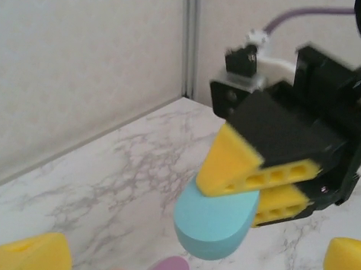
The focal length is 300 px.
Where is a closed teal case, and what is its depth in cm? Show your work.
Pixel: (211, 225)
Edge pixels: (174, 212), (248, 229)
Size in pixels = √((248 − 174)² + (229 − 212)²) = 76 px
True size ≈ 4.0 cm
Distance = focal length × true size / size in pixels = 300 × 4.0 / 76 = 15.8 cm
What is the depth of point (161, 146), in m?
0.680
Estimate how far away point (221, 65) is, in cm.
84.5
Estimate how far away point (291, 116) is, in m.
0.166
